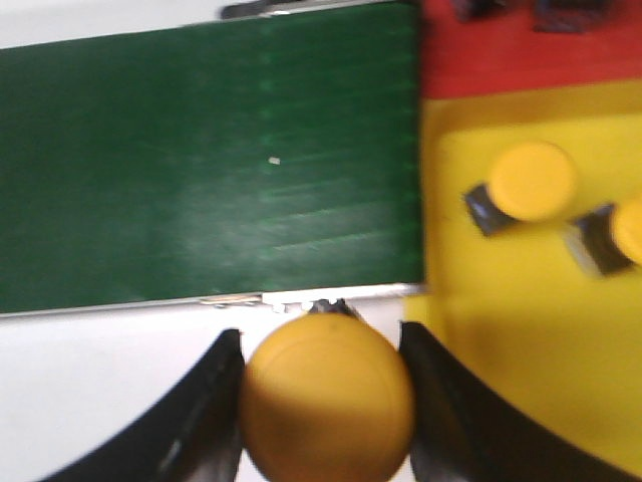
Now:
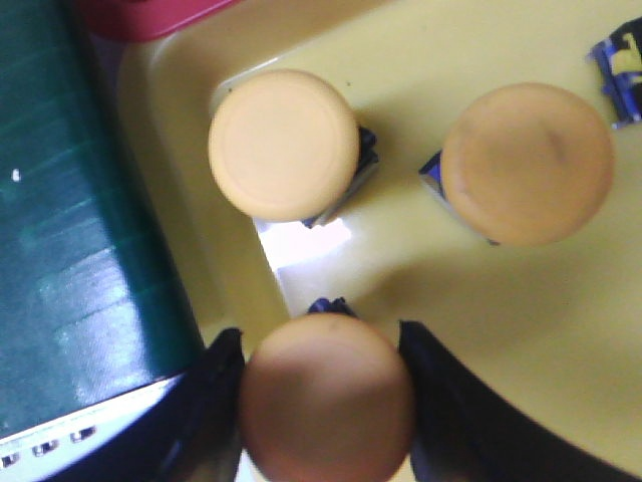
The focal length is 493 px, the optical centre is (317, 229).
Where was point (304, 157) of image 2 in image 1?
[549, 189]
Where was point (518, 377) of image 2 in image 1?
[593, 375]
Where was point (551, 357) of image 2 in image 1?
[618, 369]
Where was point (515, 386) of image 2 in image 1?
[589, 381]
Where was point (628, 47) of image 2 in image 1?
out of view
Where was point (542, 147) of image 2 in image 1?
out of view
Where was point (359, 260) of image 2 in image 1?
[508, 270]
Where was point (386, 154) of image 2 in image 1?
hidden
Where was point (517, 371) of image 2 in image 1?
[593, 371]
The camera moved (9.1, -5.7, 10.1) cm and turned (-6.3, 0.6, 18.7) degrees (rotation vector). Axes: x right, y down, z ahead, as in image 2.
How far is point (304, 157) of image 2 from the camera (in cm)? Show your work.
Same point in image 1: (549, 189)
Lens distortion: small
Without the rotation = (549, 189) rotated by (6.3, -0.6, -18.7) degrees = (514, 62)
Shift in x = 514 - 304 = 210 px
Pixels from centre = 514 - 317 = 197 px
Depth = (focal length * move right - pixels from centre * move ahead) / shift = (493 * 9.1 - 197 * 10.1) / 210 = (4486.3 - 1989.7) / 210 = 2496.6 / 210 = 11.9 cm
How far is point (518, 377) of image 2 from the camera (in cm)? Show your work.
Same point in image 1: (593, 375)
Lens distortion: small
Without the rotation = (593, 375) rotated by (6.3, -0.6, -18.7) degrees = (605, 226)
Shift in y = 226 - 377 = -151 px
Pixels from centre = 226 - 229 = -3 px
Depth = (focal length * move down - pixels from centre * move ahead) / shift = (493 * (-5.7) - (-3) * 10.1) / (-151) = (-2810.1 - (-30.3)) / (-151) = -2779.8 / (-151) = 18.4 cm
